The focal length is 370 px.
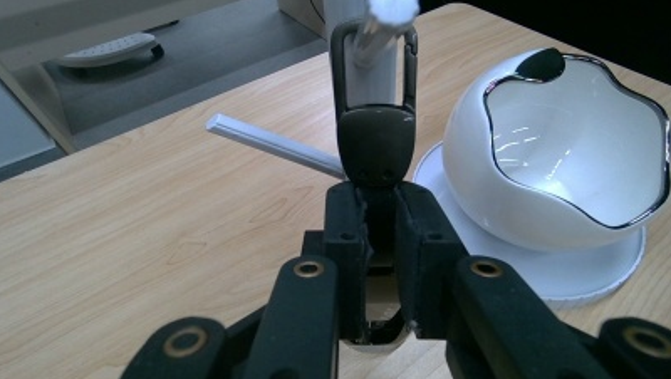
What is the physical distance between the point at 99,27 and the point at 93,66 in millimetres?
507

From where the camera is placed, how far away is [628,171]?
0.236 metres

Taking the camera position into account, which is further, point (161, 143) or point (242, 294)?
point (161, 143)

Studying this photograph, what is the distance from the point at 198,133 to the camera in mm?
381

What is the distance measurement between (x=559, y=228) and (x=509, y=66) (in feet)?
0.333

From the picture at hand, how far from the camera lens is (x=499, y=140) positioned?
0.275m

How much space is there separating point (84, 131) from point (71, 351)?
1.432 m

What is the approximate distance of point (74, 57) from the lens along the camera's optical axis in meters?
1.550

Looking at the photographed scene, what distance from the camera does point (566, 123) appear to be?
0.266m

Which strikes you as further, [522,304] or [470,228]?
[470,228]

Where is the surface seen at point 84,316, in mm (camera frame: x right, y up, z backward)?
(-176, -89, -255)

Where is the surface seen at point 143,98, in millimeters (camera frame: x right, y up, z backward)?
(-798, 380, -1515)

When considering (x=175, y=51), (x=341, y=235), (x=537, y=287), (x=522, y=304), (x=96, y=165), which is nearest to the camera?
(x=522, y=304)

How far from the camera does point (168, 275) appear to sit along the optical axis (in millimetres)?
272

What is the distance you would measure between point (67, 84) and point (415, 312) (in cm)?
202.0

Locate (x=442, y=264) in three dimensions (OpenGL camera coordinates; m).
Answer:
(0.024, -0.017, -0.080)

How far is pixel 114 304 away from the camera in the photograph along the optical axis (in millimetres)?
259

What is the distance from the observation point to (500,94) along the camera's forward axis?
0.235 metres

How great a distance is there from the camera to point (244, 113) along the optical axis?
39.9 cm

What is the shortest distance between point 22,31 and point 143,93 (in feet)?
1.592

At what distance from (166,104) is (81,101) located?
1.284 ft

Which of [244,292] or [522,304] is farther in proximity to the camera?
[244,292]

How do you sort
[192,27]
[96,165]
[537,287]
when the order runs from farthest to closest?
[192,27] > [96,165] > [537,287]
